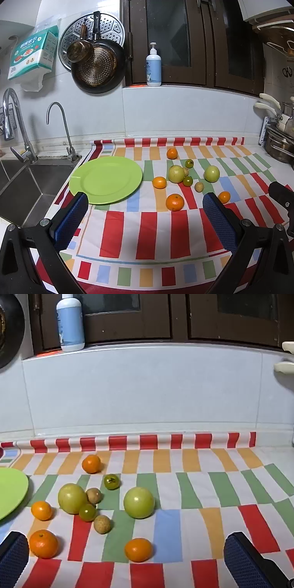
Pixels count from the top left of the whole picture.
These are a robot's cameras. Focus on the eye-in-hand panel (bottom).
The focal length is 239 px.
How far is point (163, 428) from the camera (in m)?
0.577
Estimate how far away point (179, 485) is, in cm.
44.0
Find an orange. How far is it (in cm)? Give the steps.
Position in the image: (138, 549)
Opposite edges: (124, 550), (153, 550)
Size in the image = 153 − 124 = 29 px
True size ≈ 3.7 cm
Distance from the camera = focal length × true size ÷ size in the image = 239 × 3.7 ÷ 29 = 30.5 cm
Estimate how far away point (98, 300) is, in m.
0.502
